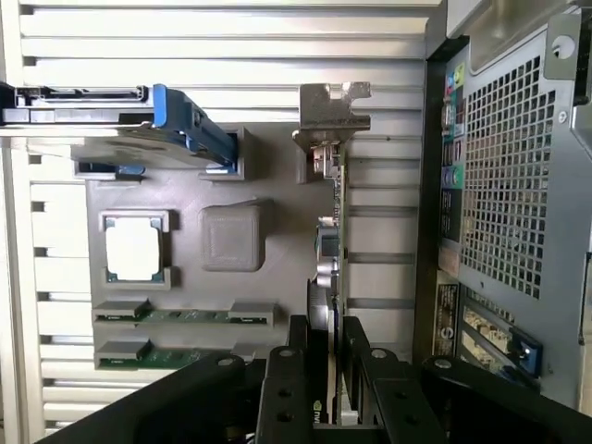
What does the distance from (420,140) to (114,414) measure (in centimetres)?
28.4

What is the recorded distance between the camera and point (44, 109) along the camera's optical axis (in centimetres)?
14.6

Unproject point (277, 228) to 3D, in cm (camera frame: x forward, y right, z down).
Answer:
(30.1, -1.4, 0.2)

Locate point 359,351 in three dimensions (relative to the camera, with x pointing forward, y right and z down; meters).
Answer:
(0.112, 0.020, 0.039)

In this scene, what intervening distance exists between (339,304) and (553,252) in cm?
9.5

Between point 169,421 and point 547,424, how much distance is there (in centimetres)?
8.3

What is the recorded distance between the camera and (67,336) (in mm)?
322

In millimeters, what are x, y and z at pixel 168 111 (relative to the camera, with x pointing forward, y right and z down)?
(136, -48, -43)

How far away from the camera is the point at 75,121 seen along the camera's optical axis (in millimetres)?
146

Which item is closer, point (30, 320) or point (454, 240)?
point (454, 240)

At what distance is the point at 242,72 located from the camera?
0.969 feet

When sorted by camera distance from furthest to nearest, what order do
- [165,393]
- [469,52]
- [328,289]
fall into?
1. [469,52]
2. [328,289]
3. [165,393]

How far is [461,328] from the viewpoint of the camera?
0.943ft

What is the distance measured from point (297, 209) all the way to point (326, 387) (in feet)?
0.59

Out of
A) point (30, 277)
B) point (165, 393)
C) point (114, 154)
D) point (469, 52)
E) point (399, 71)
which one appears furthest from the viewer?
point (30, 277)

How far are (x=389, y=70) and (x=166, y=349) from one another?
297mm

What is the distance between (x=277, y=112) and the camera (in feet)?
0.98

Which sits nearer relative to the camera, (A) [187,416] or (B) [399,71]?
(A) [187,416]

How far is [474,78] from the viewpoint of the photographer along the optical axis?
0.747 feet

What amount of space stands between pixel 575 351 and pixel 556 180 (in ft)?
0.23

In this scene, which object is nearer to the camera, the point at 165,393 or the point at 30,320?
the point at 165,393

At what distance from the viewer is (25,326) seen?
321 mm

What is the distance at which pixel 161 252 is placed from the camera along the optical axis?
29.1cm
